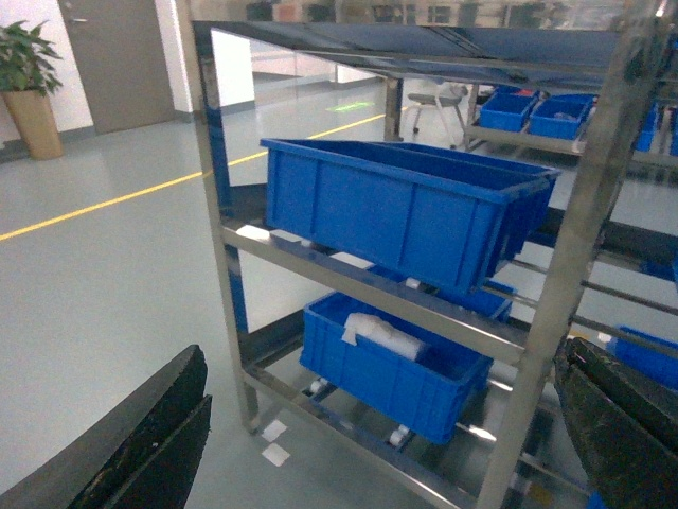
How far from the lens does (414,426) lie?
0.94 metres

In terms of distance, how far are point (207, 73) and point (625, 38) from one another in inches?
25.00

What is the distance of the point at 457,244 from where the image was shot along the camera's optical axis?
64.5 cm

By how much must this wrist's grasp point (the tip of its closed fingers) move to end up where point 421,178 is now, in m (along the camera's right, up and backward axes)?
(0.101, 0.152, -0.540)

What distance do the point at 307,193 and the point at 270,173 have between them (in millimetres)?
99

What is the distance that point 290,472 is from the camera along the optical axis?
3.752 ft

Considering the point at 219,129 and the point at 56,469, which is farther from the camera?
the point at 219,129

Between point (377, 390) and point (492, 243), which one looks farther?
point (377, 390)

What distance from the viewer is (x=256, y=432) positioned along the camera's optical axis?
49.32 inches

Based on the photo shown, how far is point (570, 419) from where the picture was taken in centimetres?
9.6

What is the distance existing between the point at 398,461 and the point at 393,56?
80.4cm

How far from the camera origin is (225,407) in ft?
4.36

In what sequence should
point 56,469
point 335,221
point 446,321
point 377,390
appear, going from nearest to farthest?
point 56,469, point 446,321, point 335,221, point 377,390

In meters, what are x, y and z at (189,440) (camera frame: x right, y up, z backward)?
(-0.033, -0.037, -0.089)

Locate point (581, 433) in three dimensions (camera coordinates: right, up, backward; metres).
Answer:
(0.050, -0.036, -0.090)

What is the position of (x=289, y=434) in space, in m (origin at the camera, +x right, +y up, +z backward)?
(-0.170, -0.496, -1.246)

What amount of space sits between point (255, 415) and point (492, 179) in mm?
899

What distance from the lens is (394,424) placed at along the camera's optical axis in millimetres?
1264

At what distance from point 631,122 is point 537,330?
26.2 cm

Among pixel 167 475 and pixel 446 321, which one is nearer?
pixel 167 475

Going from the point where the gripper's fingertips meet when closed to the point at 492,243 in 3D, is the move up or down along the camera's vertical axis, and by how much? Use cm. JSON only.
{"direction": "up", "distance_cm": 5.5}

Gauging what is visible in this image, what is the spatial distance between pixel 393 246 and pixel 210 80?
1.450 feet

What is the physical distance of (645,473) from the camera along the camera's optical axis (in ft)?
0.23

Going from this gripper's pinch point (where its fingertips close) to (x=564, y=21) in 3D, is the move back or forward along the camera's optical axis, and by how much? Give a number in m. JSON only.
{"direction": "forward", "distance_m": 0.305}

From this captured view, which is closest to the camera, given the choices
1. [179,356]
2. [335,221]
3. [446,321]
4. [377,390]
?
[179,356]

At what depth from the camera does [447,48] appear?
65.2 cm

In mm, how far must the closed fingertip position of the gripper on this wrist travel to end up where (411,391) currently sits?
868
